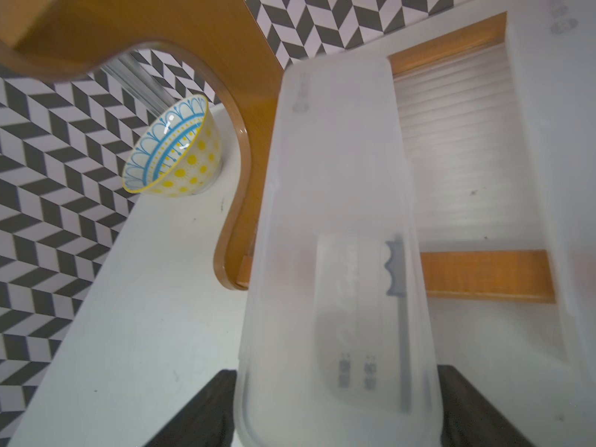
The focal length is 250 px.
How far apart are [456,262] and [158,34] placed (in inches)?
7.42

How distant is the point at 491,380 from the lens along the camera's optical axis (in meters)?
0.10

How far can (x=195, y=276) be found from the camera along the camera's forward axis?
23.7 centimetres

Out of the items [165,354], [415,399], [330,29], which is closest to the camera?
[415,399]

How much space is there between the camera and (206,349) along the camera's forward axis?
0.637ft

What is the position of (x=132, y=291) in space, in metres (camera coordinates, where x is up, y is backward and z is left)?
(-0.069, -0.279, 0.179)

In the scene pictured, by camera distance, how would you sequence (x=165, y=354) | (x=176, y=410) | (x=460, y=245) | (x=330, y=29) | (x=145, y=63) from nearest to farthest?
1. (x=460, y=245)
2. (x=176, y=410)
3. (x=165, y=354)
4. (x=330, y=29)
5. (x=145, y=63)

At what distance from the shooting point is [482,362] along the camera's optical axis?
0.358 ft

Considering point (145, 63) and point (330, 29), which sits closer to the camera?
point (330, 29)

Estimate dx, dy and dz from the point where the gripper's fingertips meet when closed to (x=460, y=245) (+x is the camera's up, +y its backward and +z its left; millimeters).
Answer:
(43, -32, -74)

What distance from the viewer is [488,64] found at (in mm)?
159

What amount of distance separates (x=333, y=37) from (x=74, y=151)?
40.4cm

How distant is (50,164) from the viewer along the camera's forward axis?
0.37 meters

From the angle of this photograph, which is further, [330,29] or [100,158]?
[100,158]

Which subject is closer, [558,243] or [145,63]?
[558,243]

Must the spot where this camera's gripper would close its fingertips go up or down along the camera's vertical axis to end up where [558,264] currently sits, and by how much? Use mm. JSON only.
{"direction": "up", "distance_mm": 38}

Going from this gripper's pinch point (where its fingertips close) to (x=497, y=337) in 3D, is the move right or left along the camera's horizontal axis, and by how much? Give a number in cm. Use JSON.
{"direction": "right", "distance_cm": 8.2}

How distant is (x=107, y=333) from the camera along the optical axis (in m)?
0.27

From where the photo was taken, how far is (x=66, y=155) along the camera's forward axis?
0.39 m

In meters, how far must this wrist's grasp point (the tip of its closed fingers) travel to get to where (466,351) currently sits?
0.07

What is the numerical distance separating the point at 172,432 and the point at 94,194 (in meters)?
0.46

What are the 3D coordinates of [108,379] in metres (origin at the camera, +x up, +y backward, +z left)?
(-0.134, -0.236, 0.174)

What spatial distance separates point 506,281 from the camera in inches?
3.80

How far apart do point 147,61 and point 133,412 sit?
0.45 m

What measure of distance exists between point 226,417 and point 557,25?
0.811ft

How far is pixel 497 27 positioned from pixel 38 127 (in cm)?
52.2

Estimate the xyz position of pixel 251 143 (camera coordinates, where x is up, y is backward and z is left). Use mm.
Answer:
(59, -201, 35)
